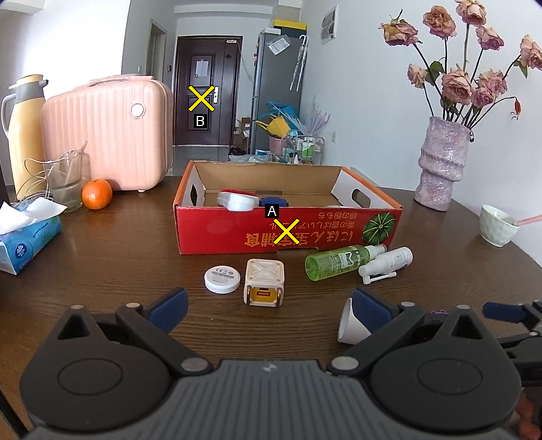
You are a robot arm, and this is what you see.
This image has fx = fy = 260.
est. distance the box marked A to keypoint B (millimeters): 4598
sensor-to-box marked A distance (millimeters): 335
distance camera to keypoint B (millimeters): 4163
